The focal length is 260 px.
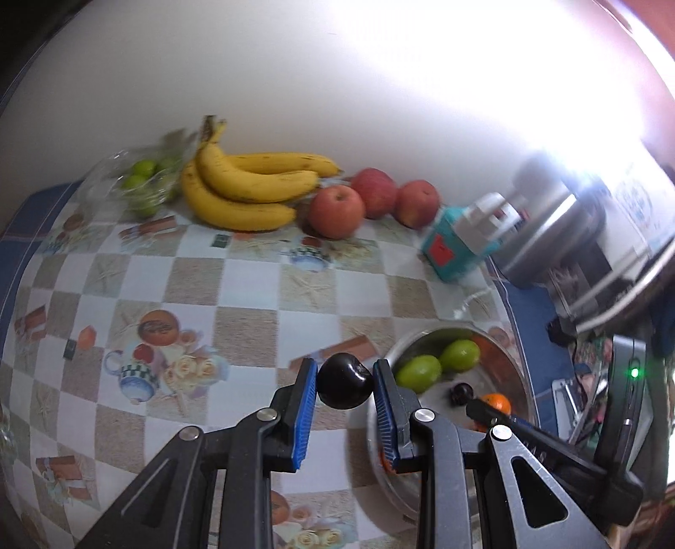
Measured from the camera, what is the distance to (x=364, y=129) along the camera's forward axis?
1.124 feet

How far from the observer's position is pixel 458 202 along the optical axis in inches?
18.71

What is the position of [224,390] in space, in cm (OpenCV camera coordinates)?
(-10.9, 8.6, 21.3)

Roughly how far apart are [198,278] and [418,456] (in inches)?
10.78

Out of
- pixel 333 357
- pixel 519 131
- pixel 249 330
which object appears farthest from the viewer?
pixel 519 131

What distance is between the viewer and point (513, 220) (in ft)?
0.934

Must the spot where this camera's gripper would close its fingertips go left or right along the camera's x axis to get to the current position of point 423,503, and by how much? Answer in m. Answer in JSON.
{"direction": "right", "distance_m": 0.020}

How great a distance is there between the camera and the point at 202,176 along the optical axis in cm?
27.0

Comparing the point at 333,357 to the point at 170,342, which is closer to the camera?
the point at 333,357

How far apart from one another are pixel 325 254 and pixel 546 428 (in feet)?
1.412

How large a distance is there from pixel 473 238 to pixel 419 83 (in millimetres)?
262

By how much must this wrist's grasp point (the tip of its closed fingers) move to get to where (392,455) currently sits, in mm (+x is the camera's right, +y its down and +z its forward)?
(15, 11, -66)

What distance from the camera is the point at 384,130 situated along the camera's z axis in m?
0.348

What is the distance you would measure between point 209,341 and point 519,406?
375 millimetres

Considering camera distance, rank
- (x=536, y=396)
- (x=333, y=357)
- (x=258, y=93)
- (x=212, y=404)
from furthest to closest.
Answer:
(x=536, y=396), (x=258, y=93), (x=212, y=404), (x=333, y=357)

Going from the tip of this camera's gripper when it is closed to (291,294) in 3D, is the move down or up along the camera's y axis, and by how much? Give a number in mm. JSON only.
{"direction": "up", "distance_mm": 38}

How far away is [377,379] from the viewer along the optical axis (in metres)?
0.102

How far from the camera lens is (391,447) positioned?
67 millimetres

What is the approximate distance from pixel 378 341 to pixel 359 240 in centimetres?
14.8

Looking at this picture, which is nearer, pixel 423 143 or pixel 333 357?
pixel 333 357

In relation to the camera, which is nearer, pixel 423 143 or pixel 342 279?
pixel 342 279

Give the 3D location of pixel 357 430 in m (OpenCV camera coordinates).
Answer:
(0.015, 0.128, 0.226)

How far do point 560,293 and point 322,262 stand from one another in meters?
0.574

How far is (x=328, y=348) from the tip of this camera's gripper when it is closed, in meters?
0.132

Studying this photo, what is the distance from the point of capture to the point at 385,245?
0.362m

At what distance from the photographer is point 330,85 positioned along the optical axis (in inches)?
11.18

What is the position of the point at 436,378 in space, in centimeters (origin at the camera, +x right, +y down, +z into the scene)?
(9.7, 8.3, 24.6)
